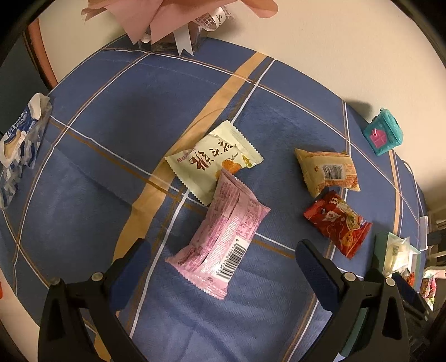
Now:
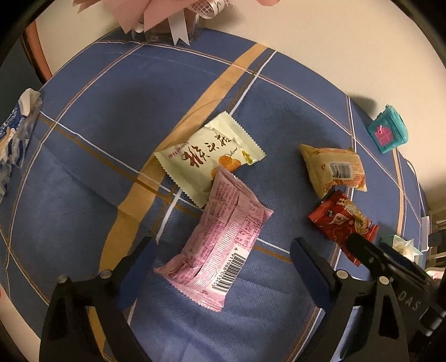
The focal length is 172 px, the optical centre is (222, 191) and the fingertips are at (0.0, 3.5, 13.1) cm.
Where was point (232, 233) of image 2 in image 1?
[234, 226]
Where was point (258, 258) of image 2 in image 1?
[257, 251]
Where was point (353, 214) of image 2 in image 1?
[344, 212]
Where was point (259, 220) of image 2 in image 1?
[257, 215]
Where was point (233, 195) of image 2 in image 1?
[234, 193]
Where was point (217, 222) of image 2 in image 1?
[220, 216]
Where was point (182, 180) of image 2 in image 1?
[190, 182]
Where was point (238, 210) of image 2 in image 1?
[239, 206]
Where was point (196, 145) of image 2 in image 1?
[202, 151]
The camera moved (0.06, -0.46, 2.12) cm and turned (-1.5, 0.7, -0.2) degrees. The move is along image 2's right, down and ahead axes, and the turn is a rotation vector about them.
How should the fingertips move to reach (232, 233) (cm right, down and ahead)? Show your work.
In image 1: (234, 226)
Lens distortion: small
Without the rotation = (234, 226) rotated by (1.5, -0.7, 0.2) degrees = (232, 221)
Parallax in y = 221 − 233 = -12 px
Pixels from centre = 221 − 191 = 30 px
Depth = (focal length × move down − pixels from centre × move ahead) ÷ parallax = (172 × (-0.46) − 30 × 2.12) ÷ (-12) = (-79.12 − 63.6) ÷ (-12) = -142.72 ÷ (-12) = 11.9 cm
Right of the camera = (x − centre x) × depth ÷ focal length = (232 − 222) × 11.9 ÷ 172 = 0.7 cm
Down from the camera = (y − centre y) × depth ÷ focal length = (233 − 191) × 11.9 ÷ 172 = 2.9 cm
Offset = (right, down, depth) − fingertips = (0.7, 2.9, 11.9) − (0.0, 3.5, 13.1) = (0.7, -0.6, -1.2) cm
Between the fingers? yes
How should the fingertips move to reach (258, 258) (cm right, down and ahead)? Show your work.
In image 1: (257, 251)
Lens distortion: too large to triangulate
Estimated depth ≈ 15.0 cm
Right of the camera ≈ 3.4 cm
Down from the camera ≈ 6.3 cm
Offset = (right, down, depth) − fingertips = (3.4, 6.3, 15.0) − (0.0, 3.5, 13.1) = (3.4, 2.8, 1.9) cm
Between the fingers? no
